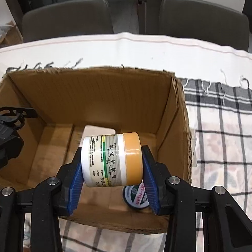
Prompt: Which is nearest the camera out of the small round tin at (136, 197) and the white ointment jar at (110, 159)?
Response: the white ointment jar

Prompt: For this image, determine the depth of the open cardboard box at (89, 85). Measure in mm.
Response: 187 mm

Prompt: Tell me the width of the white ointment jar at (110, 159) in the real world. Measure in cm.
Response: 3.8 cm

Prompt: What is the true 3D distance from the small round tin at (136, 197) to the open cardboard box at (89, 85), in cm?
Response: 16.5 cm

